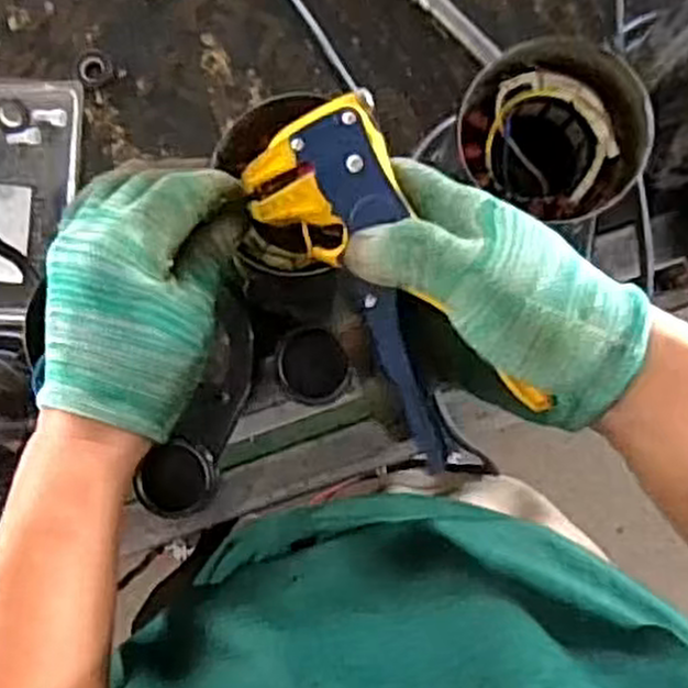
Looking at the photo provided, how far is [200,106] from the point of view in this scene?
1.999ft

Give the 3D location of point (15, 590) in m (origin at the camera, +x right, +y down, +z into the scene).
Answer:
(-0.139, 0.105, 0.339)

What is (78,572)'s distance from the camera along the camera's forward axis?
35.2 centimetres

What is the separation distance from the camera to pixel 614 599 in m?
0.437

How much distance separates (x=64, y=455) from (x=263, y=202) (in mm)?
149

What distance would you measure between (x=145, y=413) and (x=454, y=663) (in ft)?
0.540

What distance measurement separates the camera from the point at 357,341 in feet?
1.274

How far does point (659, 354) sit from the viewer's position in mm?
350

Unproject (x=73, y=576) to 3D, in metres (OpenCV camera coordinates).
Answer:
(-0.118, 0.101, 0.350)

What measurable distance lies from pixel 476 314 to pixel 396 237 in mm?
46

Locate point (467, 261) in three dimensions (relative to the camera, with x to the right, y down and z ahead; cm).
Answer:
(4.6, -3.1, 34.2)

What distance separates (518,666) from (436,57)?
1.438 ft

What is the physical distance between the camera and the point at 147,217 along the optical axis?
366 mm

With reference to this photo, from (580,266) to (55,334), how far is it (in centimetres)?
22.6

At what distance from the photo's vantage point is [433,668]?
12.20 inches

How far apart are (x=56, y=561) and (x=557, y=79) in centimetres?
34.9

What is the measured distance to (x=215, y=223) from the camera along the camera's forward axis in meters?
0.406

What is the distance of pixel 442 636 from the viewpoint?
13.00 inches
